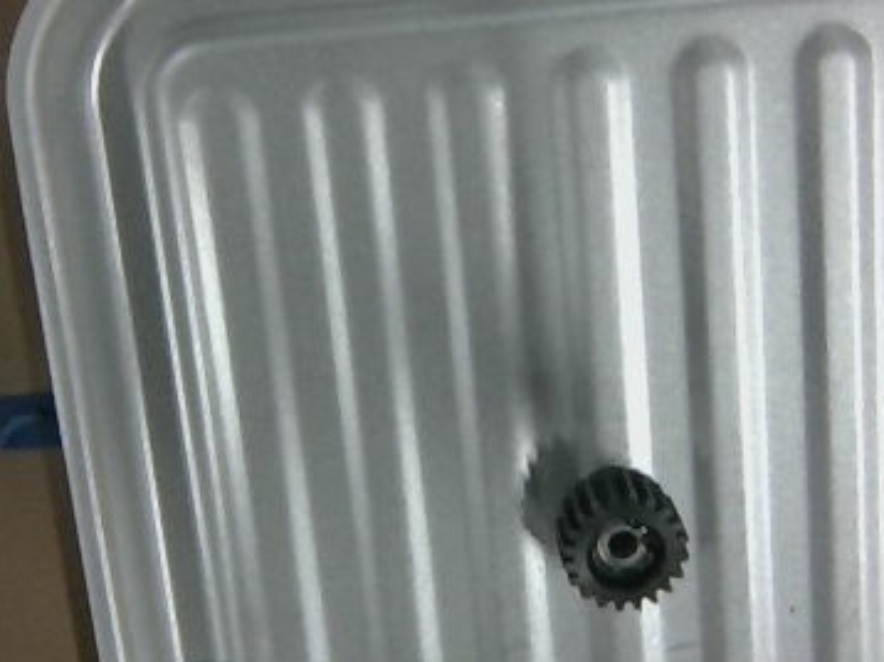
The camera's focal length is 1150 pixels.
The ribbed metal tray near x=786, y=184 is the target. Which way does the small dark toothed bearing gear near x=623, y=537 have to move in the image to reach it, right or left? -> Right.
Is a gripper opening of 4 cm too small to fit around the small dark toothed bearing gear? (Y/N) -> N.
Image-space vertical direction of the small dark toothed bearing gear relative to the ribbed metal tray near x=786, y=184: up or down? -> Down.
